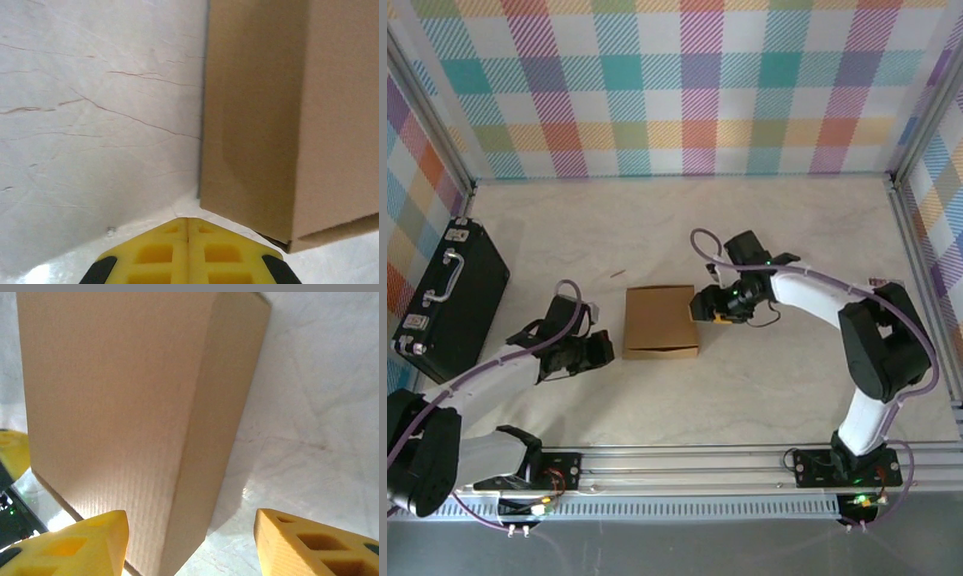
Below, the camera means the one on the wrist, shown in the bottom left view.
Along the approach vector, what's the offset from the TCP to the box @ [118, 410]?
The gripper's remaining advance to be level with the box @ [118, 410] is 3.5 centimetres.
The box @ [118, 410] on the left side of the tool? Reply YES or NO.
YES
